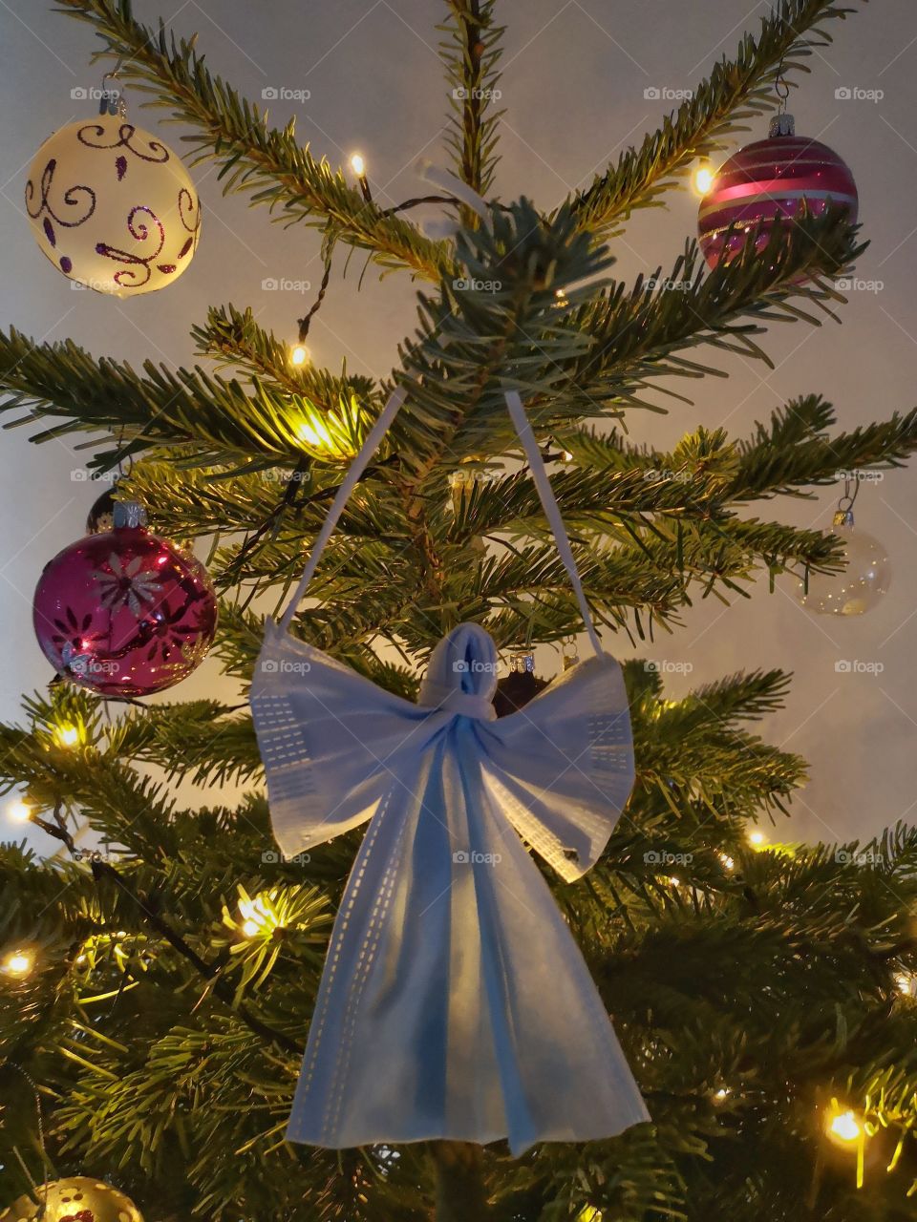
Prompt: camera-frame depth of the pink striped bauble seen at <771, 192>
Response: Roughly 617 mm

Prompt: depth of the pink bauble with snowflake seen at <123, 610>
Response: Roughly 521 mm

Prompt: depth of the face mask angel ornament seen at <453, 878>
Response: Roughly 441 mm

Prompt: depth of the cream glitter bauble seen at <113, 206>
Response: Roughly 583 mm

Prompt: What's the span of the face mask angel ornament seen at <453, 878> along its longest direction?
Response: Roughly 200 mm

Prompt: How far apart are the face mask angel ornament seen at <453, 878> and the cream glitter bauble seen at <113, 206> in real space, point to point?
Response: Roughly 285 mm

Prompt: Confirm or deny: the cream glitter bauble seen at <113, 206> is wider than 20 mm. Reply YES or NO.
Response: YES

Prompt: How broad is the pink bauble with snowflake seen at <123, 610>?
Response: Roughly 60 mm

